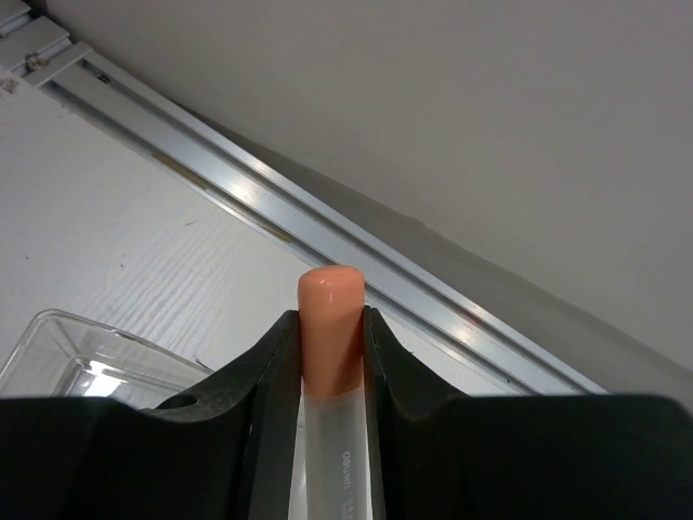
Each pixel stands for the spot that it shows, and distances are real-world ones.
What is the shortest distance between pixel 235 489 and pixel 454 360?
0.857 ft

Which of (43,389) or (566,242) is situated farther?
(566,242)

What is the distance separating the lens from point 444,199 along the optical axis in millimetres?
317

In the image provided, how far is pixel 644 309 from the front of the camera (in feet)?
1.067

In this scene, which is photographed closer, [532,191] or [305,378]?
[305,378]

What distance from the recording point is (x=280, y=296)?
27.3 centimetres

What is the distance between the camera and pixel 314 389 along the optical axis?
0.142 meters

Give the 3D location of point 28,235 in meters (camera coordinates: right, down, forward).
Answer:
(-0.173, -0.015, 0.229)

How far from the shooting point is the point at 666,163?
0.782 feet

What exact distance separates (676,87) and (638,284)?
0.499 ft

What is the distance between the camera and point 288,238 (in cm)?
32.2

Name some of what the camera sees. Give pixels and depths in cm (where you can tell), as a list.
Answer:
- aluminium rail (325, 233): 32.4 cm
- clear bin (65, 352)
- orange marker (331, 309): 13.7 cm

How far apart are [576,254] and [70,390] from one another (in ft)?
1.072

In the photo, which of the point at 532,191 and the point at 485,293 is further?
the point at 485,293

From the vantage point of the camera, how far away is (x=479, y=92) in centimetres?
24.8

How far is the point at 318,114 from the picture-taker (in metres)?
0.301

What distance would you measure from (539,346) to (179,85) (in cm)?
35.7

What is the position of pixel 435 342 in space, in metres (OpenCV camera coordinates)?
(0.063, 0.058, 0.310)
